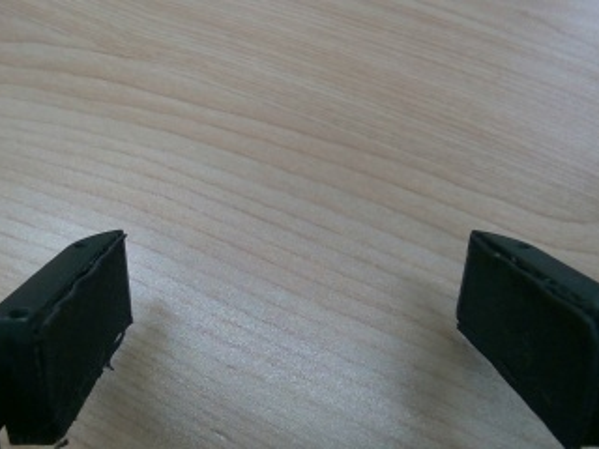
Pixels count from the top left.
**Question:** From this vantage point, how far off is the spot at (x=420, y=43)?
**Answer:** 164 mm

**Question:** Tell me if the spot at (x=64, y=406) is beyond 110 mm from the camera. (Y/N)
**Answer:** N

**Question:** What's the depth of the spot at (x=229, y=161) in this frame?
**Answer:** 129 mm

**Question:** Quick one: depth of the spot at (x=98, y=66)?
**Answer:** 146 mm

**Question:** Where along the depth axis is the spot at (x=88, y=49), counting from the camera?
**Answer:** 150 mm

